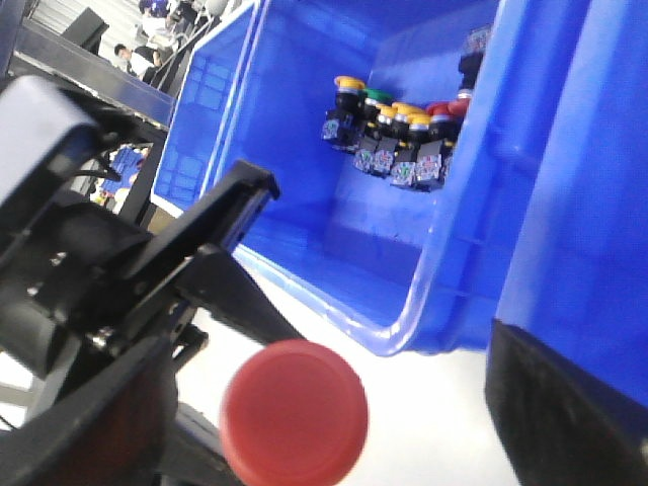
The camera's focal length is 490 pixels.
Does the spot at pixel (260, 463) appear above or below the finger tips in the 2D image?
In the 2D image, the spot at pixel (260, 463) is below the finger tips.
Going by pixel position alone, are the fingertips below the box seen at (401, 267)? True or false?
True.
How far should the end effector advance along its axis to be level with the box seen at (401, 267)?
0.351 meters from the fingertips.
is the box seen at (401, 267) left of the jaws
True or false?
False.
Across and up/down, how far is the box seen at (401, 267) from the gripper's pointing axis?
Move 0.078 meters to the right and 0.136 meters down.
